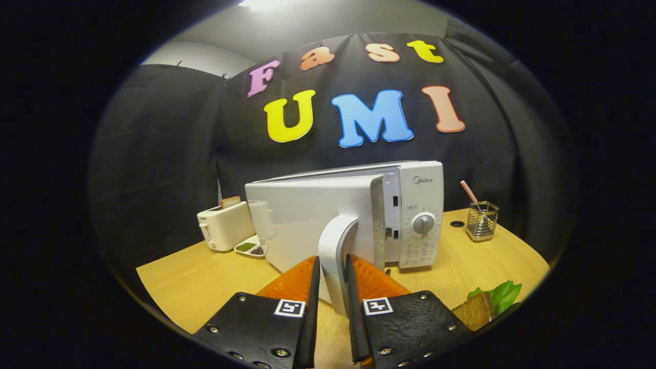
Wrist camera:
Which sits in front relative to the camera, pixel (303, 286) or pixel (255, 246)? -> pixel (303, 286)
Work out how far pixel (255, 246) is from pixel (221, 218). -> about 0.171 m
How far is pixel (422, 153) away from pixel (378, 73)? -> about 0.521 m
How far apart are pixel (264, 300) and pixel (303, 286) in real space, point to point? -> about 0.031 m
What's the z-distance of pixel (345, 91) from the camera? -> about 0.683 m
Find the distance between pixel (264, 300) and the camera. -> about 0.064 m
